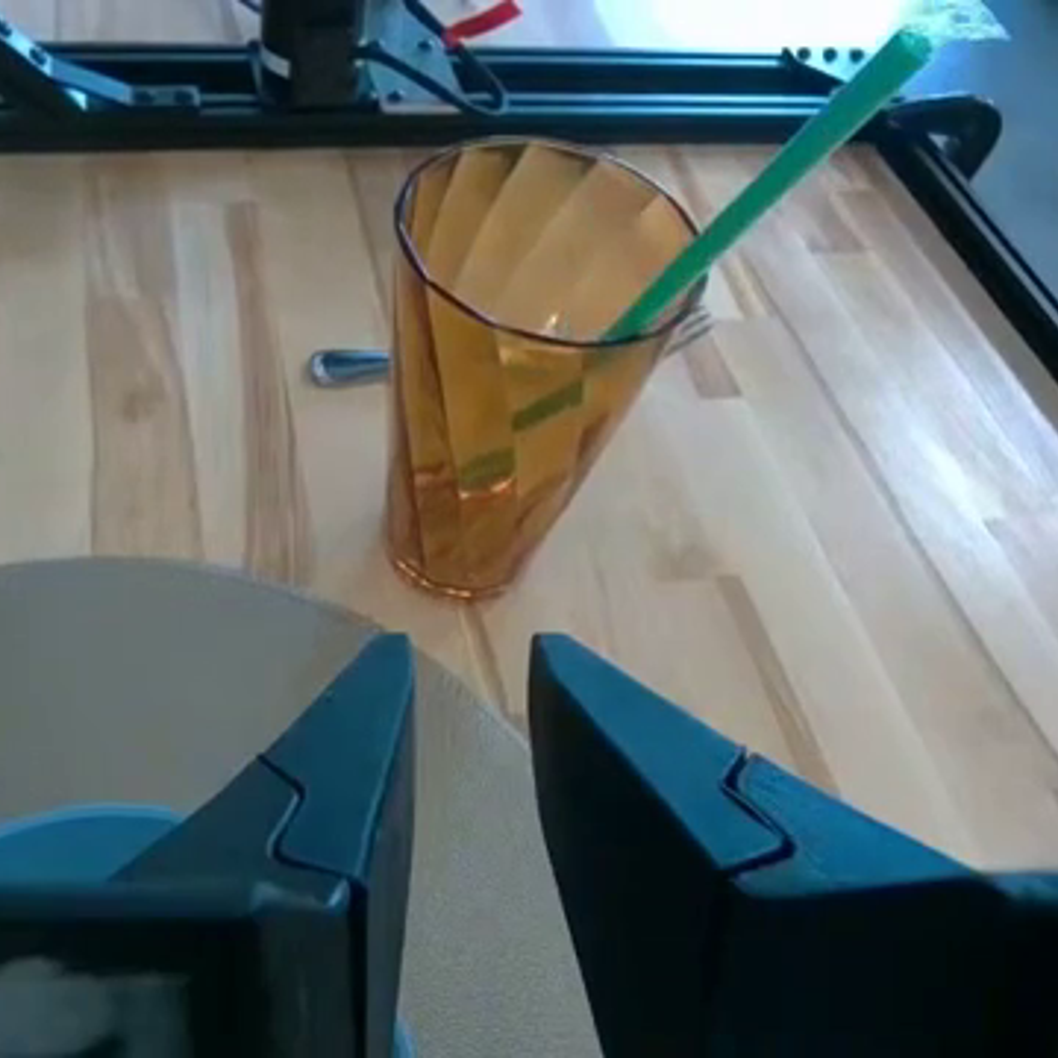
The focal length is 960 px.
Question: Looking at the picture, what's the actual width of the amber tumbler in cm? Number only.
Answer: 7.5

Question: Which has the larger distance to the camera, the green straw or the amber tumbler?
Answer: amber tumbler

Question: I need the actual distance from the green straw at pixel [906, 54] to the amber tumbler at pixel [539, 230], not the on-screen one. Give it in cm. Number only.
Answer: 12.5

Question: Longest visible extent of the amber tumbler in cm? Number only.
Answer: 13.1

